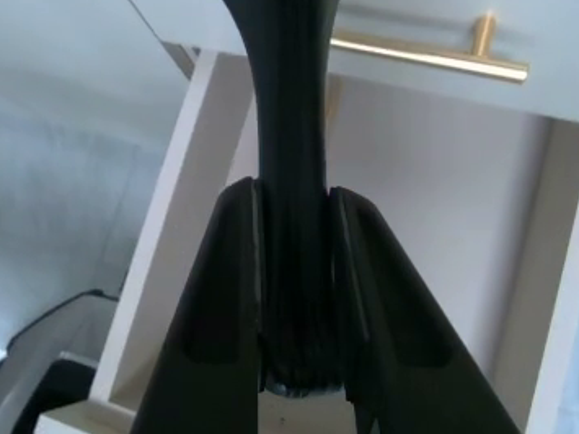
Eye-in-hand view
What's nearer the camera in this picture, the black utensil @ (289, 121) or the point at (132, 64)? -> The black utensil @ (289, 121), I think.
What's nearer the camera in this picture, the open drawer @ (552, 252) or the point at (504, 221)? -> The open drawer @ (552, 252), I think.
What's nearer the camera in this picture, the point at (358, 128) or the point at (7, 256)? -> The point at (358, 128), I think.
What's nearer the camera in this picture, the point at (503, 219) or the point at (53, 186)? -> The point at (503, 219), I think.
